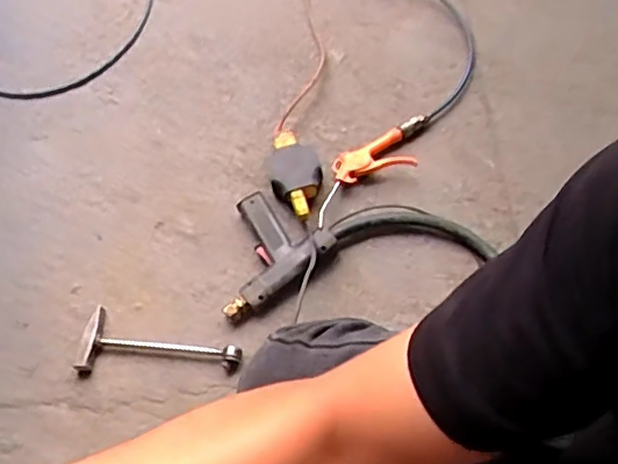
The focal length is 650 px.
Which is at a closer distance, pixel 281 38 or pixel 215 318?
pixel 215 318

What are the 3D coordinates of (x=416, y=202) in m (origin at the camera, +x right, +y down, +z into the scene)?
(0.169, -0.047, 1.013)

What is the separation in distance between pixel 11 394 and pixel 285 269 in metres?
0.439

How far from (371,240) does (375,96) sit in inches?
11.17

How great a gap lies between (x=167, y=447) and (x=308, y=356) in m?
0.141

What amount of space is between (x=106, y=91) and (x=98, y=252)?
339mm

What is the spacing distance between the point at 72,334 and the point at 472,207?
0.650 meters

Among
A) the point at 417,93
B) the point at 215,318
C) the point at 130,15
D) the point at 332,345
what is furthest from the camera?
the point at 130,15

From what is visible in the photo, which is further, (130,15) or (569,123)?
(130,15)

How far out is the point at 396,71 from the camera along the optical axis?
1.141m

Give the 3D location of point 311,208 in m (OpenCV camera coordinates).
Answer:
(0.005, -0.038, 1.034)

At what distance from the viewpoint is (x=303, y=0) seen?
1228 mm

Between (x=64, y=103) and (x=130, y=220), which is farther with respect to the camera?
(x=64, y=103)

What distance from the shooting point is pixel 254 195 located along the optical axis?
1.042 meters

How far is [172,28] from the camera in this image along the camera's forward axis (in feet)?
4.115

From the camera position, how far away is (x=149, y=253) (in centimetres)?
104.7

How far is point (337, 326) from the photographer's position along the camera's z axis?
18.11 inches

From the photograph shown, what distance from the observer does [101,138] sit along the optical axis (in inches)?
44.67

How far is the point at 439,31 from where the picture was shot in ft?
3.908

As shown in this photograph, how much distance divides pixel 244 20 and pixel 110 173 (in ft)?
1.278

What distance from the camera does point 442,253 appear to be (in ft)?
3.240

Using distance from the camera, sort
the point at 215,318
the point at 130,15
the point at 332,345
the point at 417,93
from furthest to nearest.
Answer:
the point at 130,15 → the point at 417,93 → the point at 215,318 → the point at 332,345

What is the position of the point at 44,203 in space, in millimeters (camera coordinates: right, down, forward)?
(-448, -48, 1094)
